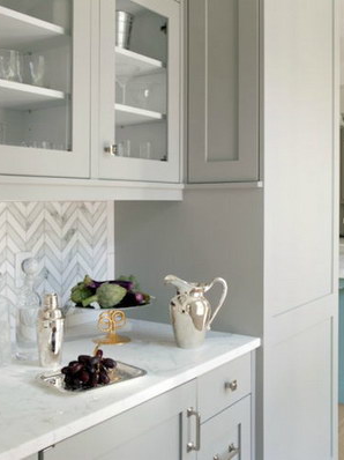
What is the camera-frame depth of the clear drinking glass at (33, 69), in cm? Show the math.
Opposite edges: (34, 53), (34, 85)
Real size across the view ≈ 9.1 cm
Apparent size = 85 - 53 = 32 px
Focal length ≈ 560 px
Distance = focal length * real size / apparent size = 560 * 9.1 / 32 = 159.2 cm
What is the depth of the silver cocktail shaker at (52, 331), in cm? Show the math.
Opposite edges: (50, 292), (50, 369)
Real size across the view ≈ 22.0 cm
Apparent size = 369 - 292 = 77 px
Distance = focal length * real size / apparent size = 560 * 22.0 / 77 = 160.0 cm
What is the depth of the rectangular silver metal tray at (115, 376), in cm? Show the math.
Opposite edges: (43, 385), (143, 369)
Real size across the view ≈ 27.5 cm
Apparent size = sqrt((143 - 43)^2 + (385 - 369)^2) = 101 px
Distance = focal length * real size / apparent size = 560 * 27.5 / 101 = 152.5 cm
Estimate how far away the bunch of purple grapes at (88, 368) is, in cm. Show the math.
Opposite edges: (62, 377), (116, 363)
Real size across the view ≈ 14.2 cm
Apparent size = sqrt((116 - 62)^2 + (377 - 363)^2) = 56 px
Distance = focal length * real size / apparent size = 560 * 14.2 / 56 = 142.0 cm
